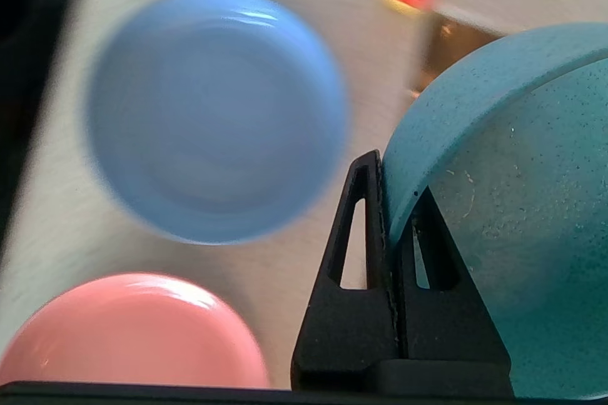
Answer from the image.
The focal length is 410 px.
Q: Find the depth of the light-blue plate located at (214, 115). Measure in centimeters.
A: That's 34.4 cm.
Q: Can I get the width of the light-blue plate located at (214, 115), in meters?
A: That'd be about 0.211 m.
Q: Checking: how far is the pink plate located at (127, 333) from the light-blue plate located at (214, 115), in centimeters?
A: The distance is about 19.2 cm.
